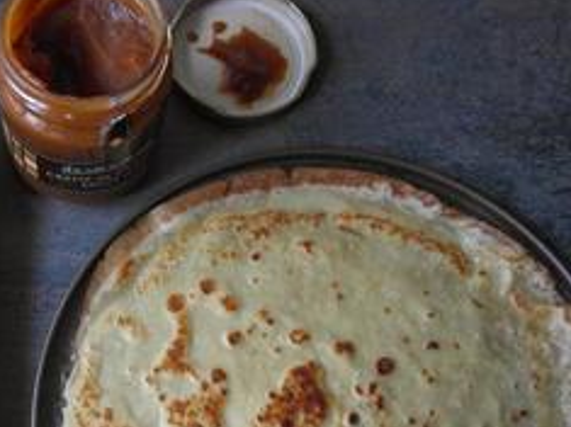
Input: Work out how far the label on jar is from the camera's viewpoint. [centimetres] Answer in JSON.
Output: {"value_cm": 76.2}
